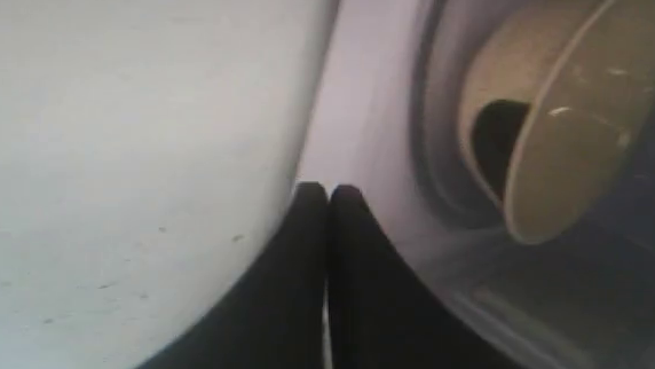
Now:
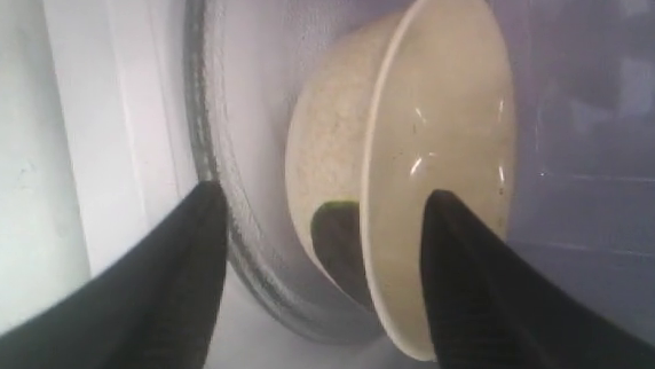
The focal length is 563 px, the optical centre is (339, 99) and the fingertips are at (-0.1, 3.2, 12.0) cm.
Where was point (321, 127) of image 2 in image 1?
[517, 48]
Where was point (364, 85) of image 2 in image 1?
[568, 27]
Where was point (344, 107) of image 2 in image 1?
[543, 38]
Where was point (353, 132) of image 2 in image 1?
[546, 56]
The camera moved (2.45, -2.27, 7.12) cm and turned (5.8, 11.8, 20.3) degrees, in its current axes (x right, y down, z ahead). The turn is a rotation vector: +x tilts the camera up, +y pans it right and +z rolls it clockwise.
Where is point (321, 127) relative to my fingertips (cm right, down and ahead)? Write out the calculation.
Match in image 1: (517, 48)
Lens distortion: small
With the camera's turn undone = (517, 48) rotated by (-5.8, -11.8, -20.3) degrees = (380, 69)
Parallax in x = 380 - 321 = 59 px
Pixels from centre = 380 - 339 = 41 px
Depth = (focal length × move right - pixels from centre × move ahead) / parallax = (563 × 2.45 - 41 × 7.12) / 59 = (1379.35 - 291.92) / 59 = 1087.43 / 59 = 18.4 cm
Right of the camera = (x - centre x) × depth / focal length = (321 - 339) × 18.4 / 563 = -0.6 cm
Down from the camera = (y - centre y) × depth / focal length = (127 - 99) × 18.4 / 563 = 0.9 cm
From the fingertips = (right, down, depth) - fingertips = (-0.6, 0.9, 18.4) - (-0.1, 3.2, 12.0) = (-0.5, -2.3, 6.4) cm
Would the fingertips close on that exact spot? no
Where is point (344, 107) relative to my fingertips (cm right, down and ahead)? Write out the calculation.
Match in image 1: (543, 38)
Lens distortion: small
With the camera's turn undone = (543, 38) rotated by (-5.8, -11.8, -20.3) degrees = (398, 52)
Parallax in y = 52 - 107 = -55 px
Pixels from centre = 52 - 99 = -47 px
Depth = (focal length × move down - pixels from centre × move ahead) / parallax = (563 × (-2.27) - (-47) × 7.12) / (-55) = (-1278.01 - (-334.64)) / (-55) = -943.37 / (-55) = 17.2 cm
Right of the camera = (x - centre x) × depth / focal length = (344 - 339) × 17.2 / 563 = 0.2 cm
Down from the camera = (y - centre y) × depth / focal length = (107 - 99) × 17.2 / 563 = 0.2 cm
From the fingertips = (right, down, depth) - fingertips = (0.2, 0.2, 17.2) - (-0.1, 3.2, 12.0) = (0.3, -3.0, 5.2) cm
Would the fingertips close on that exact spot? no
